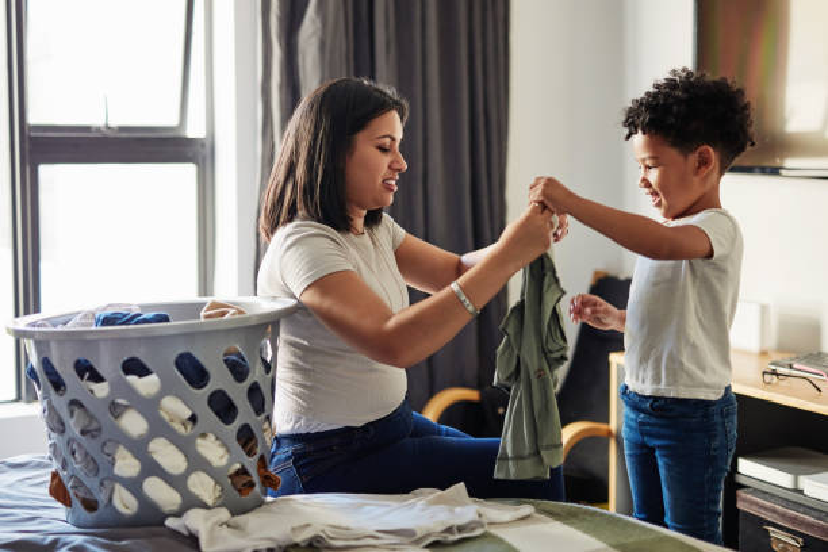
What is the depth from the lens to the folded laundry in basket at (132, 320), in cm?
135.6
